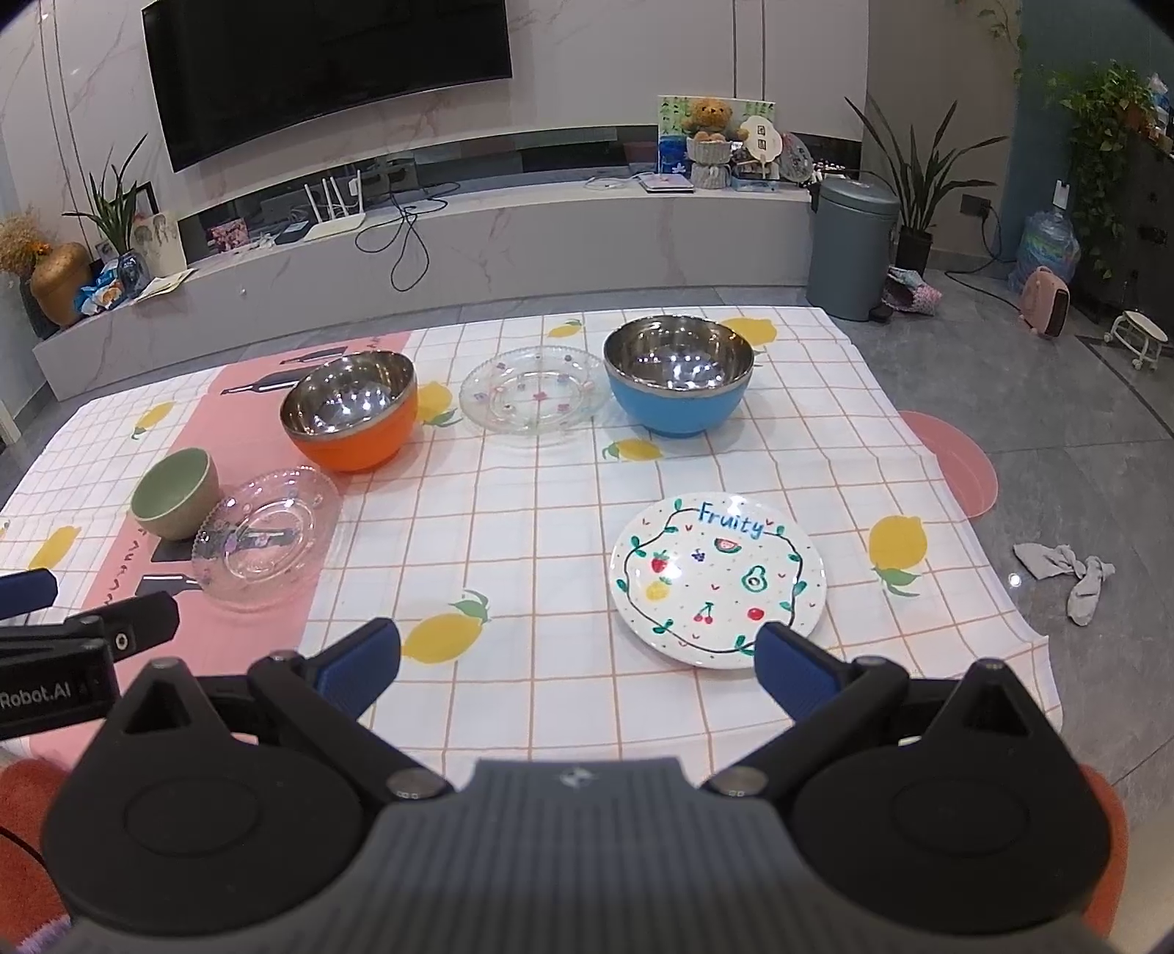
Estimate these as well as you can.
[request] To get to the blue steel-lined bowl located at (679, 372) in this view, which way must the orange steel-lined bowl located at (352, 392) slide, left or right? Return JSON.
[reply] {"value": "right"}
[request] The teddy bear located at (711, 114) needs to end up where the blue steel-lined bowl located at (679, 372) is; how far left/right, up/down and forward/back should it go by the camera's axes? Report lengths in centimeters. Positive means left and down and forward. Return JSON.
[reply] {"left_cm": 32.5, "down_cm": 108.9, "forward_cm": -90.6}
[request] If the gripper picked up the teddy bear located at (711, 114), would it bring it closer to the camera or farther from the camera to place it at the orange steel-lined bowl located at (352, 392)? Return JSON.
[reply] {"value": "closer"}
